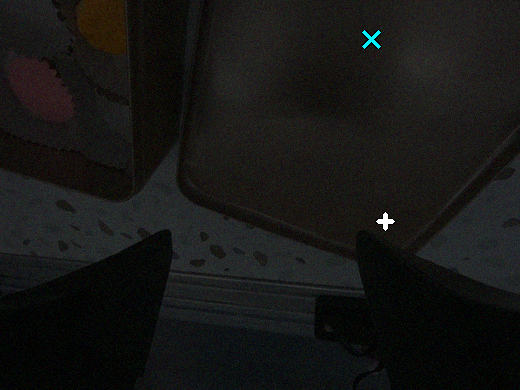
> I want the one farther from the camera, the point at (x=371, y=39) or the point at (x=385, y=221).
The point at (x=385, y=221)
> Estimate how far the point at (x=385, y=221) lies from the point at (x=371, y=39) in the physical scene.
0.129m
